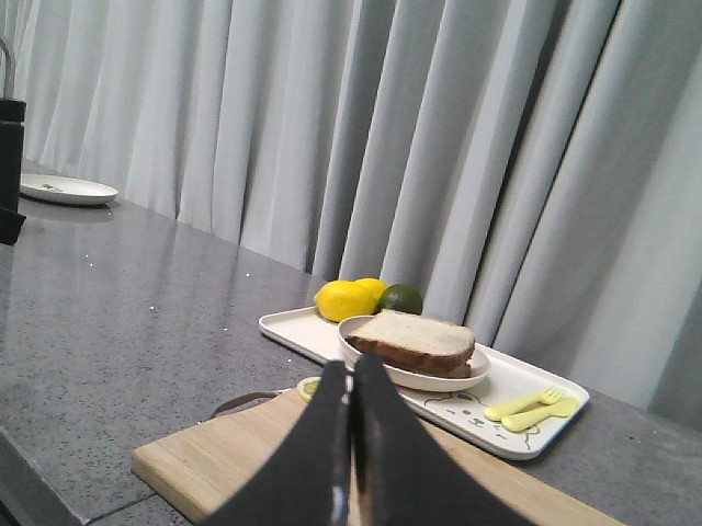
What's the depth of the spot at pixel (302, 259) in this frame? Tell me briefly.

Depth: 1081 millimeters.

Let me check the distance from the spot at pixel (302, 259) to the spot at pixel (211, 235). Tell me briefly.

Best guess: 261 millimeters.

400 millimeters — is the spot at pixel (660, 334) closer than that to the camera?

No.

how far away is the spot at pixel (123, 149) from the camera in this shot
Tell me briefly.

It's about 1423 millimeters away.

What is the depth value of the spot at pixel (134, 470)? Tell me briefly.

Roughly 384 millimeters.

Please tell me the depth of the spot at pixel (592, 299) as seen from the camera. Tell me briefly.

I'd say 796 millimeters.

